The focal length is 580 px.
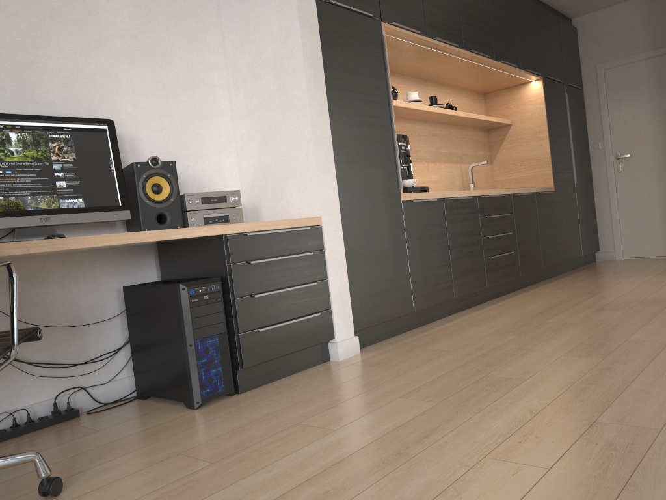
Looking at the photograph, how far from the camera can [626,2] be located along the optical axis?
6028 mm

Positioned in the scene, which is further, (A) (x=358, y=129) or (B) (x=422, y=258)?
(B) (x=422, y=258)

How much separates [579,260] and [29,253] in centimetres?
550

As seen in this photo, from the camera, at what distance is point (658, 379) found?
208 cm

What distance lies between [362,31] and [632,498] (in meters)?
2.79

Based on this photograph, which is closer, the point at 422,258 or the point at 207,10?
the point at 207,10

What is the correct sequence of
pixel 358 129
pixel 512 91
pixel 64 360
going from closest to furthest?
pixel 64 360
pixel 358 129
pixel 512 91

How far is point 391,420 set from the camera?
1.97 m

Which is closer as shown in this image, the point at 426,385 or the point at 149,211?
the point at 426,385

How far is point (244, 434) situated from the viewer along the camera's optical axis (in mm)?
2005

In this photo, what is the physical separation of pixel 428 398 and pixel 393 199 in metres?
1.55

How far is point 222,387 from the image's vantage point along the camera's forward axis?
246cm

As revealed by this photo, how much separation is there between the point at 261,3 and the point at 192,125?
29.5 inches

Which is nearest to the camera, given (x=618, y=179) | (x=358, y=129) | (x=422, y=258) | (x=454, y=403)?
(x=454, y=403)

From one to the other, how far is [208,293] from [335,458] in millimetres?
1008

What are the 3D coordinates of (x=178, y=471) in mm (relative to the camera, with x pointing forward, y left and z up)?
(1743, 467, -667)

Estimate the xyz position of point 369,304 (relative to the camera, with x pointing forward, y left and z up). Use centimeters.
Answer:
(322, -20, -30)

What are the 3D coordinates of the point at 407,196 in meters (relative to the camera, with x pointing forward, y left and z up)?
(3.58, -0.46, 0.33)

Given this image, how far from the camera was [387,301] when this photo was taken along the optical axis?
3.35 m

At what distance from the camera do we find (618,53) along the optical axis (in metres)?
6.12

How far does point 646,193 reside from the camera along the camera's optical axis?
609cm

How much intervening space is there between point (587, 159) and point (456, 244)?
3.17 meters

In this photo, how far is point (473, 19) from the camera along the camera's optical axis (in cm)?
444
